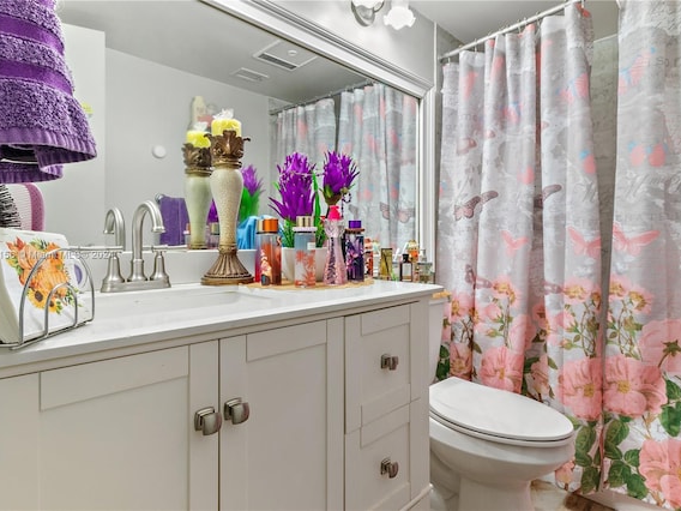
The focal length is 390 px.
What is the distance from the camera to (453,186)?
2.00 meters

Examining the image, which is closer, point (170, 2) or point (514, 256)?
point (170, 2)

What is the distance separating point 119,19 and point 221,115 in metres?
0.36

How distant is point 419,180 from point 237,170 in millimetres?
1103

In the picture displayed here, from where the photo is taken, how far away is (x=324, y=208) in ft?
5.11

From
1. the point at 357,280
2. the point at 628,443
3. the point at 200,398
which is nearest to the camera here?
the point at 200,398

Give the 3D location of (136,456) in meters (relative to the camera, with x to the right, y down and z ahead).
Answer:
(-0.31, 0.31, 0.60)

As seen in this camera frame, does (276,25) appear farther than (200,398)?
Yes

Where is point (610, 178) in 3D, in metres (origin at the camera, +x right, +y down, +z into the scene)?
(1.21, -0.35, 1.75)

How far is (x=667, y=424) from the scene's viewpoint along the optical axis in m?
1.45

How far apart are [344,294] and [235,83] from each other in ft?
2.76

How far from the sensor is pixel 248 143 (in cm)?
138

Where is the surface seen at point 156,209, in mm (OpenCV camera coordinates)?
(-484, -121, 1041)

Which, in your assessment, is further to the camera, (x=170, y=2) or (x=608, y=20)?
(x=608, y=20)

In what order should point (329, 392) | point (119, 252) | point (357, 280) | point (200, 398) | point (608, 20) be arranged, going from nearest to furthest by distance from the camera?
point (200, 398)
point (329, 392)
point (119, 252)
point (357, 280)
point (608, 20)

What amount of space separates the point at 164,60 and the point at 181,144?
0.25 meters

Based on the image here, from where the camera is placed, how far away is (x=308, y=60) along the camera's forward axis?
151cm

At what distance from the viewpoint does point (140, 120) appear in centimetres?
115

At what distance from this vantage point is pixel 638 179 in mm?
1486

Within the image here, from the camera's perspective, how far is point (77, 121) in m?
0.64

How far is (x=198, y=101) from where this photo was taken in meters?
1.25

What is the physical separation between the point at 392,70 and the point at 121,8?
113 cm

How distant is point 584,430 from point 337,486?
1208 millimetres
